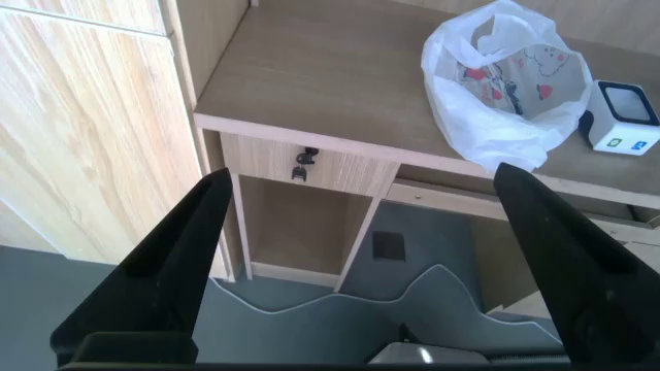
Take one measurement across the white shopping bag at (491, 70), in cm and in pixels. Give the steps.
Physical size ≈ 26.5 cm
Edges: (450, 20), (554, 147)
Size in the image = √((554 - 450)² + (147 - 20)²) = 164 px
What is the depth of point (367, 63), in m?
0.620
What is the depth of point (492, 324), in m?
1.094
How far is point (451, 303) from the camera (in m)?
1.114
